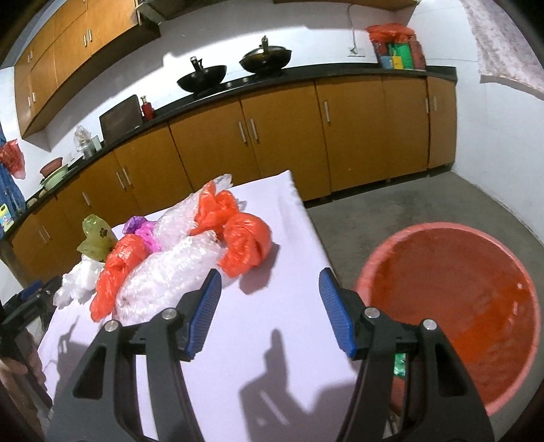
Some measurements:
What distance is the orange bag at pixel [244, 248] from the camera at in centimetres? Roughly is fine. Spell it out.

Twenty-two centimetres

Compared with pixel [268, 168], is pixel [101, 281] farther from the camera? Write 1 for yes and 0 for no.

0

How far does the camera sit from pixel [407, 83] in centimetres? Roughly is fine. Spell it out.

Eighty-three centimetres

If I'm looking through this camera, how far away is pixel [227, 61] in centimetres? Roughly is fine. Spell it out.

One hundred fifteen centimetres

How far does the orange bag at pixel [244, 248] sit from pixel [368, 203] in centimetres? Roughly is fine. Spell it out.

One hundred twelve centimetres

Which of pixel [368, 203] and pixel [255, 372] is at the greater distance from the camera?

Pixel [368, 203]

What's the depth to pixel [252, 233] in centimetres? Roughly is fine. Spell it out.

Twenty-three centimetres

